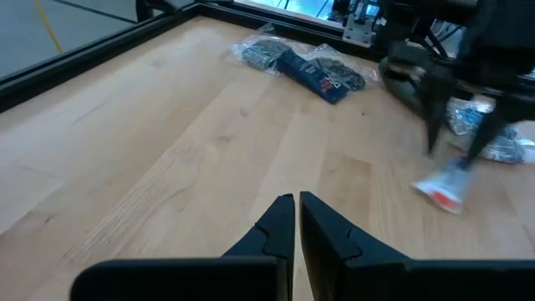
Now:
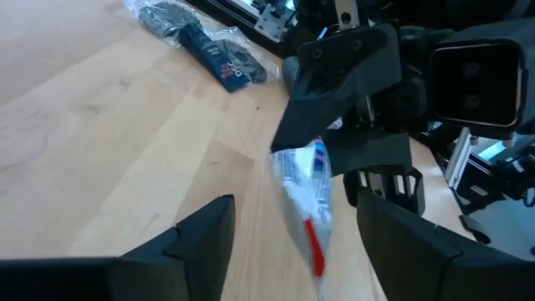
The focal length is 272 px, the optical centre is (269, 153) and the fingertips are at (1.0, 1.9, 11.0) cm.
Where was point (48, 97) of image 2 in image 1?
[195, 135]
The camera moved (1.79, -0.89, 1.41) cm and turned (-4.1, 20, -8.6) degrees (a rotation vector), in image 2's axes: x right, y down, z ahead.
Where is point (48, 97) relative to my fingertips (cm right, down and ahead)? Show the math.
Match in image 1: (195, 135)
Lens distortion: small
Without the rotation = (195, 135) rotated by (4.1, -20, 8.6) degrees = (82, 89)
Disparity in x = 82 - 48 = 34 px
Pixels from centre = 82 - 269 = -187 px
Depth = (focal length · move right - pixels from centre · move ahead) / disparity = (272 · 1.79 - (-187) · 1.41) / 34 = (486.88 - (-263.67)) / 34 = 750.55 / 34 = 22.1 cm
Right of the camera ≈ -18.2 cm
Down from the camera ≈ -4.6 cm
From the fingertips = (right, down, depth) - fingertips = (-18.2, -4.6, 22.1) - (1.0, 1.9, 11.0) = (-19.2, -6.5, 11.1) cm
Between the fingers? no
